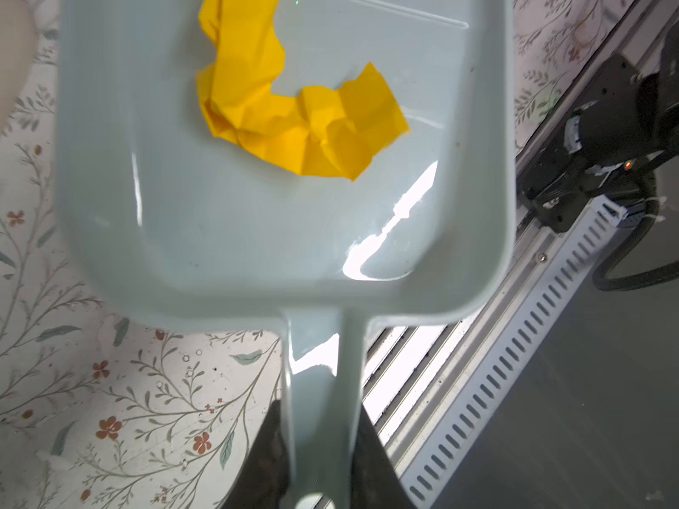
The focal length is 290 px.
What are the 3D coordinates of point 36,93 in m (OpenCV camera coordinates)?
(-0.268, -0.134, 0.229)

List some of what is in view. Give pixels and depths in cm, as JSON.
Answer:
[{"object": "pale blue plastic dustpan", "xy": [241, 246], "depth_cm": 8.7}]

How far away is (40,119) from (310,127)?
298 mm

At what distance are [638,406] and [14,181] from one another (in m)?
0.636

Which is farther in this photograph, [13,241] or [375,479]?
[13,241]

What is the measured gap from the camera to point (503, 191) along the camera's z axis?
0.088 metres

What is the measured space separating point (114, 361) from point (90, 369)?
0.020 metres

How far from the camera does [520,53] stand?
12.97 inches

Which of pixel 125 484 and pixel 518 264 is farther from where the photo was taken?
pixel 518 264

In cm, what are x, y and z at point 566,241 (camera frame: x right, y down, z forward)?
(23.8, -1.3, 32.4)

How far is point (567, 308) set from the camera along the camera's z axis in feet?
1.051

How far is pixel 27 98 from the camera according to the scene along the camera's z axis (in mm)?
227

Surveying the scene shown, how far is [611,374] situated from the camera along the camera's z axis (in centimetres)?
32.6

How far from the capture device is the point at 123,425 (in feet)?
0.750

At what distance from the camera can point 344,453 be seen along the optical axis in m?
0.074

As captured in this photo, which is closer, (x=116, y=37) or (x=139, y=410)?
(x=116, y=37)

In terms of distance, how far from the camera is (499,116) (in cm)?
9.4

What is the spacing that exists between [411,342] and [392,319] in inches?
8.86
